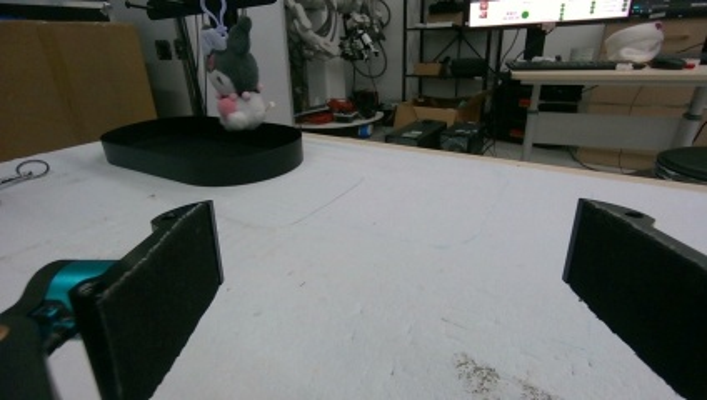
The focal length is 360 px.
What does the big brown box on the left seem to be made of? Cardboard
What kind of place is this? It looks like a robotics lab or workshop, with a white-topped table in front.
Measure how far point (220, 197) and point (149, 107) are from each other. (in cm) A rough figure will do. 181
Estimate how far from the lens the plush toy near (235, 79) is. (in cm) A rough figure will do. 44
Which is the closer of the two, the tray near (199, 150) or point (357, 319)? point (357, 319)
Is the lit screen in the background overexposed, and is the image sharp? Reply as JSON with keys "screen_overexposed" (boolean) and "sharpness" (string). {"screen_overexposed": true, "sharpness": "slightly soft"}
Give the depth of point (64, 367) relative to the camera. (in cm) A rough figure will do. 17
